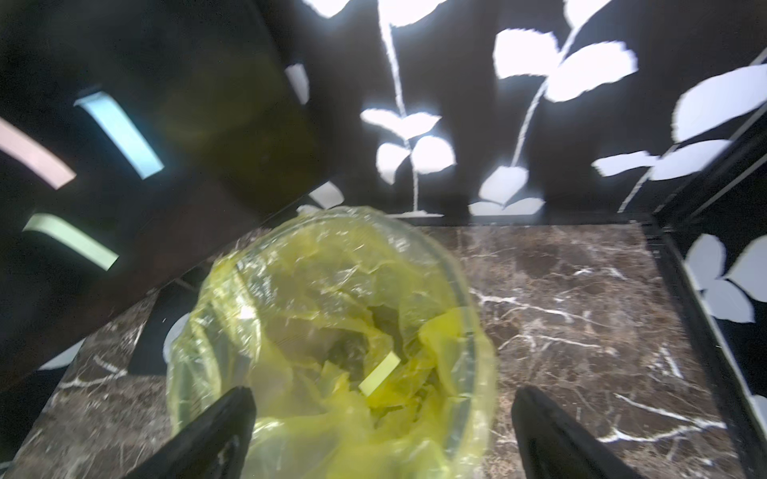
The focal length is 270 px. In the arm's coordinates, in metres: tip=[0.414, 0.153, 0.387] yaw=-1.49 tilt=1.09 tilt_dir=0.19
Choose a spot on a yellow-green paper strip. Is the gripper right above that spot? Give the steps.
Yellow-green paper strip: pixel (379, 372)
Where the gripper would land: (430, 438)
Offset right in the picture ≈ -0.064 m
Offset up in the picture ≈ 0.072 m
Picture right, in the arm's axes = (cos(yaw), sin(yaw)) = (cos(-1.49), sin(-1.49)) = (0.081, -0.997)
Picture up, in the arm's axes = (-sin(yaw), cos(yaw)) = (0.997, 0.081)
Move = offset right × picture right + offset up × picture up = -0.064 × (0.081, -0.997) + 0.072 × (0.997, 0.081) = (0.067, 0.070) m
Goal = tip + move = (0.414, 0.153) + (0.067, 0.070) = (0.481, 0.223) m
Distance to move = √(0.067² + 0.070²) = 0.097 m
Lined up (within 0.02 m)? 0.097 ≥ 0.02, so no
